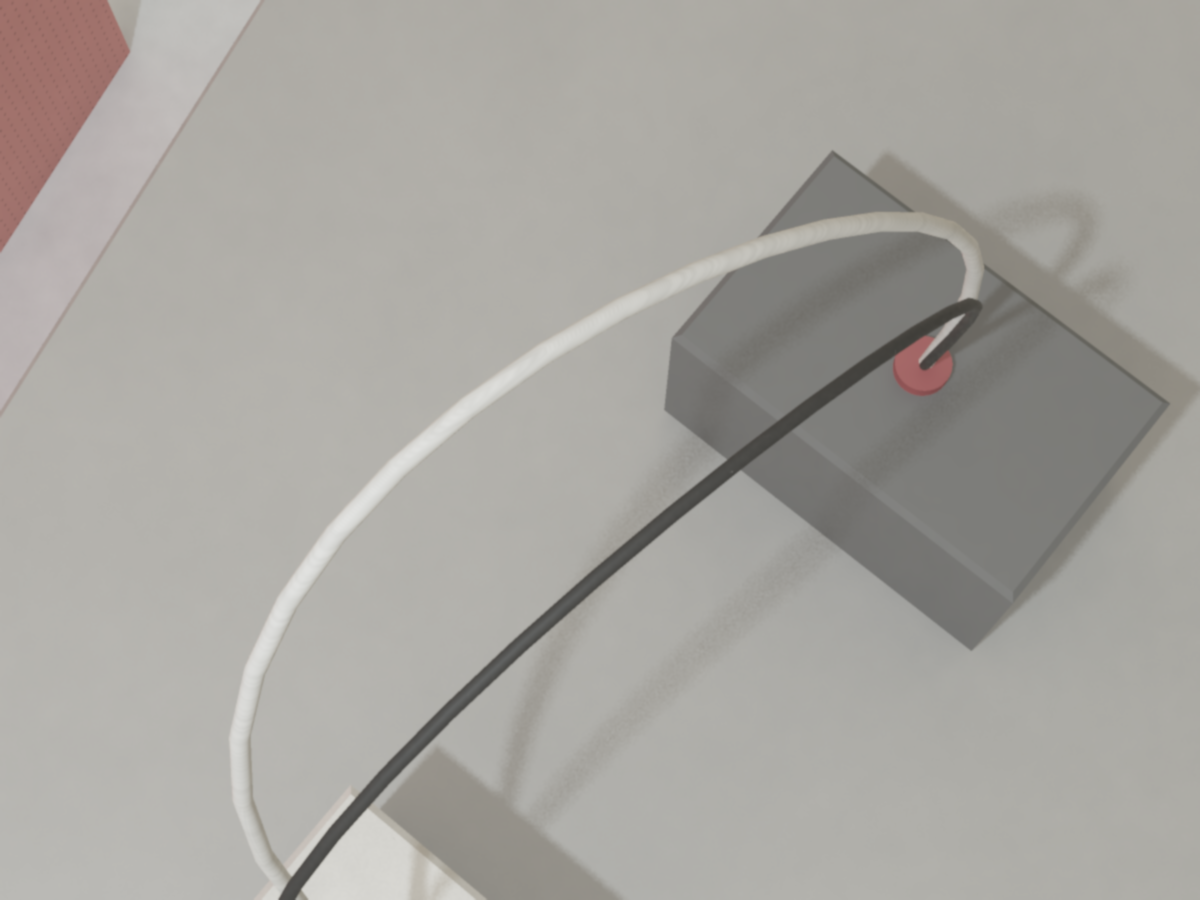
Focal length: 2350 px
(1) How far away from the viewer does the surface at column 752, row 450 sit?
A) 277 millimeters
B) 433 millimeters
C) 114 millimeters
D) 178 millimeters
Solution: B)
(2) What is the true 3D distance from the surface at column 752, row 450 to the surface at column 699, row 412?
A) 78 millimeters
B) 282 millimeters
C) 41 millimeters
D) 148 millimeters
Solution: B)
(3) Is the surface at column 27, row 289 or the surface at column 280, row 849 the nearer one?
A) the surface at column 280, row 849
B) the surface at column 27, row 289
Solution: A)
